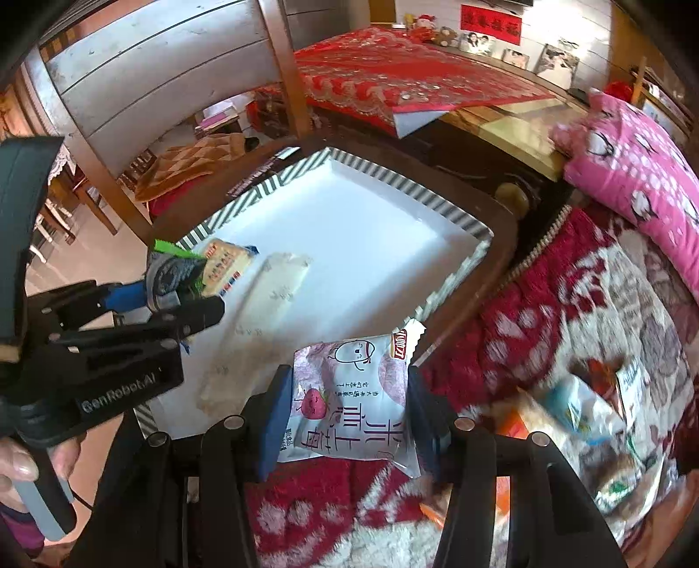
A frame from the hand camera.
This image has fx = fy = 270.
> Where along the depth axis is the spot at pixel <227, 342>, counting from the camera, in centimeters? Round it.
roughly 20 cm
> The spot at pixel <237, 392> is less than 8 cm from camera, true? Return a boolean.
false
> Is the spot at pixel <127, 287> out past 7 cm from the camera? Return a boolean.
true
> How far does the spot at pixel <425, 211> lie from the point of view of this shot, in centimeters? Round it.
roughly 25 cm
> Compared with the spot at pixel <359, 296>, is the spot at pixel <501, 154> farther from the camera? Return a boolean.
true
> What is the distance between the camera and the spot at pixel <136, 385>, in centimeters? Round it.
roughly 7 cm
